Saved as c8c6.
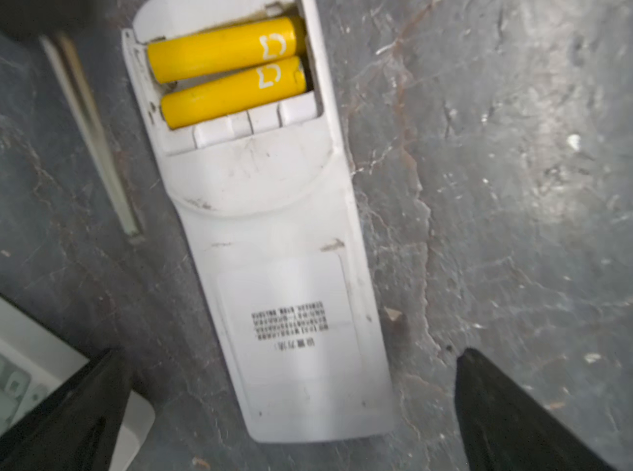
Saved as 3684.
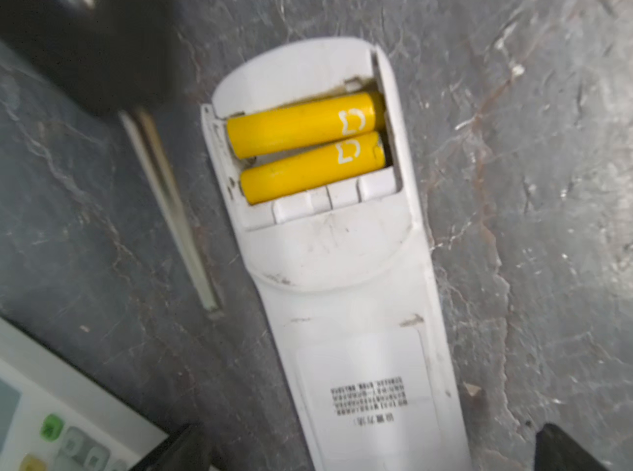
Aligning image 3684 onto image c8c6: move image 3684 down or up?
up
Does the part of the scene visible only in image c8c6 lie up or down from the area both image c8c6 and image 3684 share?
down
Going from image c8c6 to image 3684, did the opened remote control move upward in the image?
no
